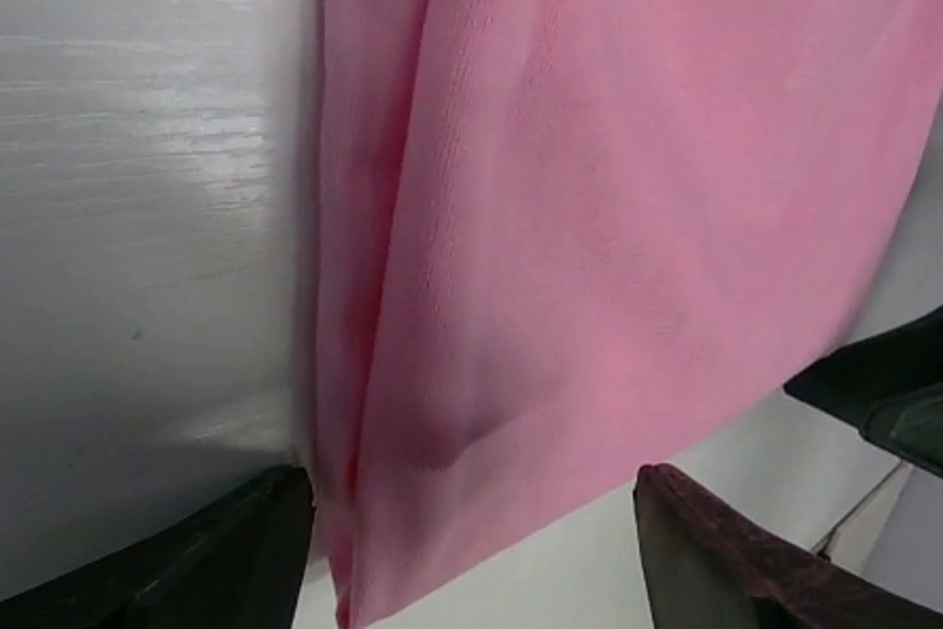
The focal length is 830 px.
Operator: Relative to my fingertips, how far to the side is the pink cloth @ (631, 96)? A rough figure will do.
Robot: That's 1 inch right.
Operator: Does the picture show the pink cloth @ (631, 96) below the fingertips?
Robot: No.
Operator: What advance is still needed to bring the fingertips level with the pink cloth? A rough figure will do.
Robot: Roughly 2 inches ahead of the tips.
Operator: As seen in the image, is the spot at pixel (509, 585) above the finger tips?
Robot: No.
